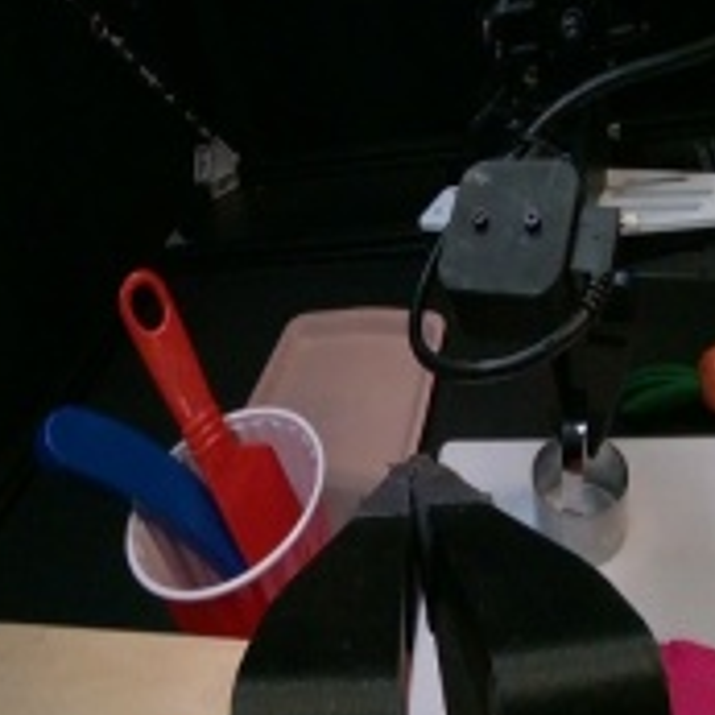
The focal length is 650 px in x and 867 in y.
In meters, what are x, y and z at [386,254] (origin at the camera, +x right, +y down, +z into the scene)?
(0.030, -0.078, 0.662)

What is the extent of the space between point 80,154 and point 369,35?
33.1 centimetres

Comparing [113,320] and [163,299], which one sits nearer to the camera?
[163,299]

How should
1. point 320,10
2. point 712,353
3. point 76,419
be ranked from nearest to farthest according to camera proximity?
point 76,419
point 712,353
point 320,10

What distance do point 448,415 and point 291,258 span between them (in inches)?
10.90

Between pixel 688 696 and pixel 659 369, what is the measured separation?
174 mm

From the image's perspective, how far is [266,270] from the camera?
0.694 metres

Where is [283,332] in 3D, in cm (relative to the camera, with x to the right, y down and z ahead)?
(-6.8, -1.7, 60.9)

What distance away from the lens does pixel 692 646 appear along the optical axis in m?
0.312

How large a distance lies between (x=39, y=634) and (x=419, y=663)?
0.190 m

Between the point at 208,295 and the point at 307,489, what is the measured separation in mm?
384

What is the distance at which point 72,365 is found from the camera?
623mm

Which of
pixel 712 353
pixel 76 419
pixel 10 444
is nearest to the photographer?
pixel 76 419

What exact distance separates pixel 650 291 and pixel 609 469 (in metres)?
0.205

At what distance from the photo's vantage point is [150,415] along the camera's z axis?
573 millimetres

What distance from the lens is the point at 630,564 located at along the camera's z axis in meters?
0.362

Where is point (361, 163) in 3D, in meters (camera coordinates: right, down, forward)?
(0.006, -0.181, 0.814)

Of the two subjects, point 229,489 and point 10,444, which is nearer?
point 229,489

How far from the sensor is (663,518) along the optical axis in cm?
37.7

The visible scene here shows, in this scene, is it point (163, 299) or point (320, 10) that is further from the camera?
point (320, 10)

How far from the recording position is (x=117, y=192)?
693 mm

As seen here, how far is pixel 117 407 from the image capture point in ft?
1.942

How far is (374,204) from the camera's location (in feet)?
2.436
